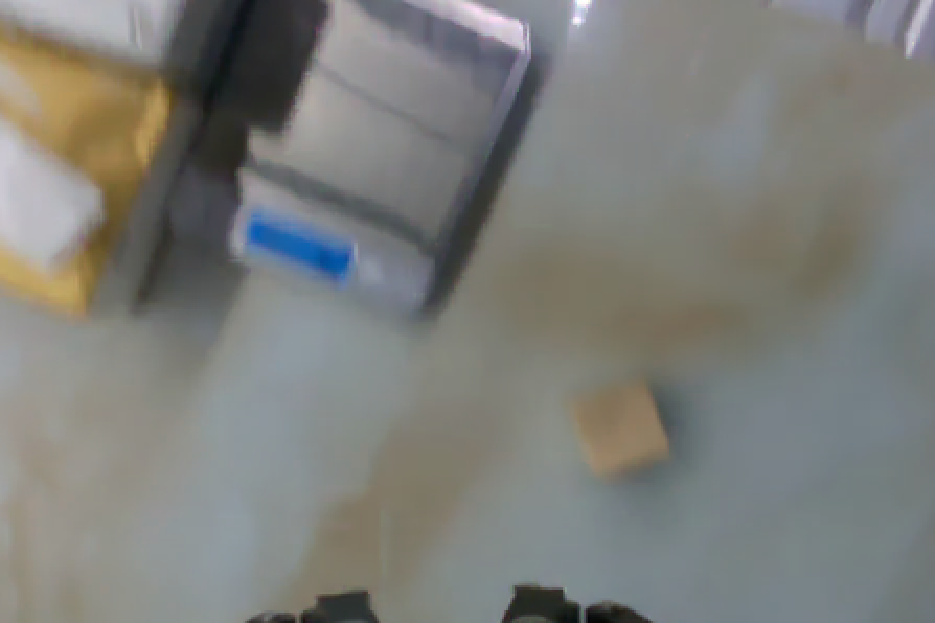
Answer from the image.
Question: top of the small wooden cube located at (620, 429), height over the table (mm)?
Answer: 17 mm.

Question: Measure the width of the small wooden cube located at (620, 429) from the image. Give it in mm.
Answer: 30 mm.

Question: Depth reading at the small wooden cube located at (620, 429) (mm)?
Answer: 359 mm.

